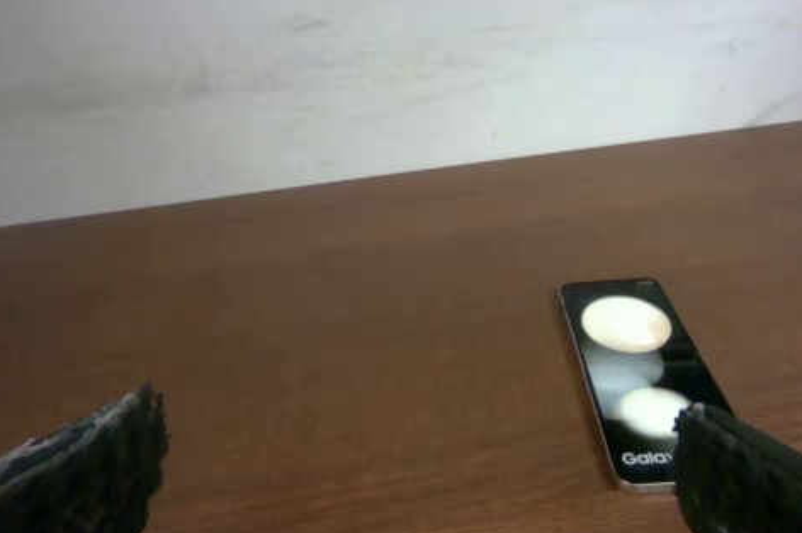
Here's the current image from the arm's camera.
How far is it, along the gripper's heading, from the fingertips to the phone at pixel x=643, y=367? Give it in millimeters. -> Approximately 189 mm.
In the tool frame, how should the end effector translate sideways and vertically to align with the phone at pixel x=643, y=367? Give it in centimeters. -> 12.6 cm to the right, 14.2 cm down.
